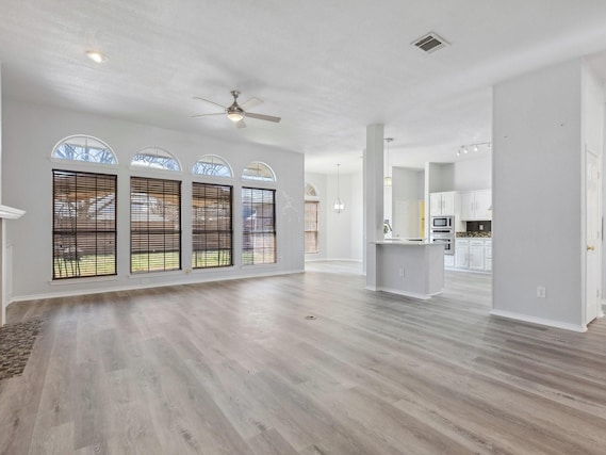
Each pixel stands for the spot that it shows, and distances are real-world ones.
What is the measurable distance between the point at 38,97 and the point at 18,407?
197 inches

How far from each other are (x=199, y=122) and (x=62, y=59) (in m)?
2.49

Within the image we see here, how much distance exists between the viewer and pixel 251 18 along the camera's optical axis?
3.19 m

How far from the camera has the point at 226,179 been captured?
25.5 ft

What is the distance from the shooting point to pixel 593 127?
4052 mm

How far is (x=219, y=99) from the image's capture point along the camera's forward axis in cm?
519

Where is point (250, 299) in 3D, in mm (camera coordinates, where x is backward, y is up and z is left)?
(-5538, -1229, 878)

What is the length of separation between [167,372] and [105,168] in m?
4.90

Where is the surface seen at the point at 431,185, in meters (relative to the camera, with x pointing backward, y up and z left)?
(-9.88, 1.28, -3.99)

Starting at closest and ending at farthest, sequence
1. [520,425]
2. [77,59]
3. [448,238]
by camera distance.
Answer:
[520,425], [77,59], [448,238]

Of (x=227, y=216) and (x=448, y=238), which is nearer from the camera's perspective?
(x=227, y=216)

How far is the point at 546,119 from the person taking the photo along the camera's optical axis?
394 centimetres

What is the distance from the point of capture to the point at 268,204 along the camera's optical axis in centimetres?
861

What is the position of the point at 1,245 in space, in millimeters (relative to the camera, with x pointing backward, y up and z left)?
(-4233, -228, 3786)

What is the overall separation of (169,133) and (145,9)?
13.4ft

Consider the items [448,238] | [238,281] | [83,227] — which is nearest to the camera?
[83,227]

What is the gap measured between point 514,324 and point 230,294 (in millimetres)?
4462

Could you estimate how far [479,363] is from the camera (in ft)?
9.31

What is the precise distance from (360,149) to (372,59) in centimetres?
467

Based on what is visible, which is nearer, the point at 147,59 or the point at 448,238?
the point at 147,59

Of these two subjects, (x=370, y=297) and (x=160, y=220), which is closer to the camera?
(x=370, y=297)

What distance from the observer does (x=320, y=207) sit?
12062mm

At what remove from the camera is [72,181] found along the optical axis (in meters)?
6.06
